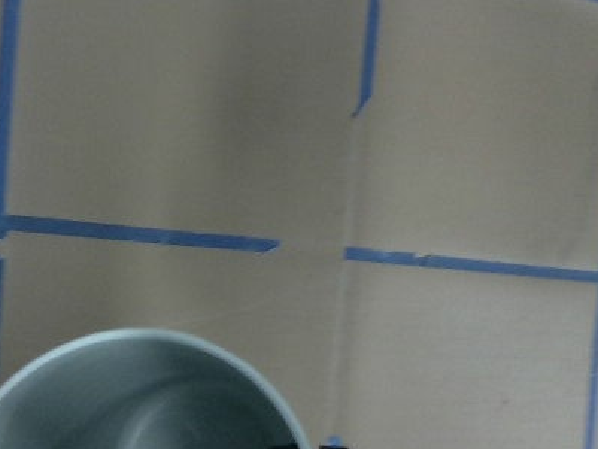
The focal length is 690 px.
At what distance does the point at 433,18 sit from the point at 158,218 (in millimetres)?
257

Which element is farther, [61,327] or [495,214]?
[495,214]

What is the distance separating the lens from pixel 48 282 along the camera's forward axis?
1.387 feet

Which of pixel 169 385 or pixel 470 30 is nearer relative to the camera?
pixel 169 385

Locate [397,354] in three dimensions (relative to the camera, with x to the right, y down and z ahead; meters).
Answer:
(0.074, 0.098, 0.527)

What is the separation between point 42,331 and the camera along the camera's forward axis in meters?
0.42

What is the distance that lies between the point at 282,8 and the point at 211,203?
0.14 metres

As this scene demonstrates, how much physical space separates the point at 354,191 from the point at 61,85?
0.21 metres

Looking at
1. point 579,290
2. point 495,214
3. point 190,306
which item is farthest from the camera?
point 579,290

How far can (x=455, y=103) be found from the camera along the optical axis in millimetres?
540

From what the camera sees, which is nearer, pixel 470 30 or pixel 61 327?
pixel 61 327

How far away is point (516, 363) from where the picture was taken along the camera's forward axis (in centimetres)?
57.3

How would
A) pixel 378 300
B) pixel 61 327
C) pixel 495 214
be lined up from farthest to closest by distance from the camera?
pixel 495 214 → pixel 378 300 → pixel 61 327

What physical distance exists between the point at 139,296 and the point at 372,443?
0.21 metres

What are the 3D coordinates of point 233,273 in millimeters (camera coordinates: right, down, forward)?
(-45, 34, 472)

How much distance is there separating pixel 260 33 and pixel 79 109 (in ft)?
0.44

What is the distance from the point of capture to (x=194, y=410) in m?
0.21

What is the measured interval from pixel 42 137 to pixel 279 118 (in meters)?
0.16

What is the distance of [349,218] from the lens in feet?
1.66

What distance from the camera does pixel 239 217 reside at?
1.550 ft

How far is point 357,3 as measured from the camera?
1.652ft

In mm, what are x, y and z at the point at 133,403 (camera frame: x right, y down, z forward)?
(-48, 52, 195)

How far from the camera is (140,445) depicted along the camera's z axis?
20.3 cm
